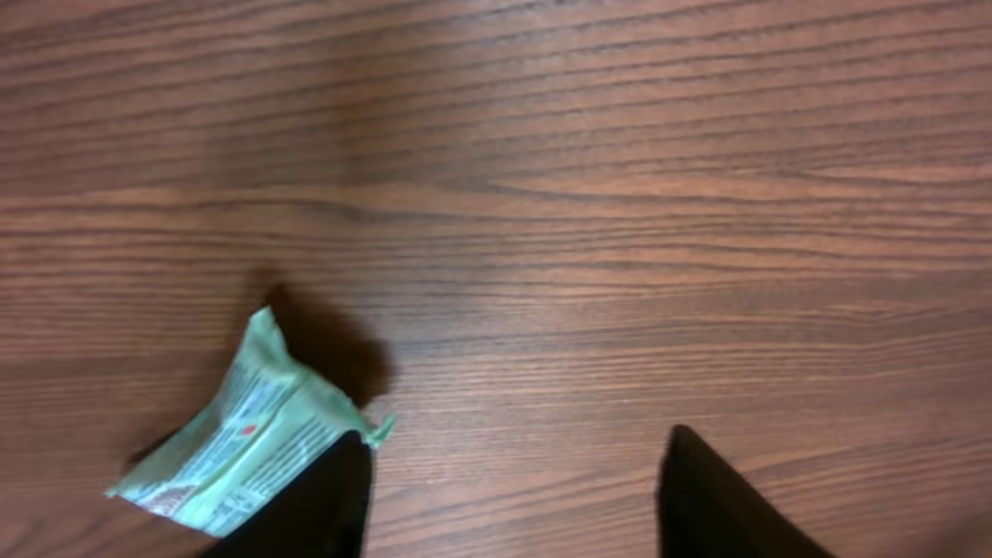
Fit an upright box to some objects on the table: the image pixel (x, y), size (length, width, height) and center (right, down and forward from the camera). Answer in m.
light green candy wrapper: [272, 414]; [0.108, 0.066, 0.039]; [-0.107, 0.069, 0.222] m

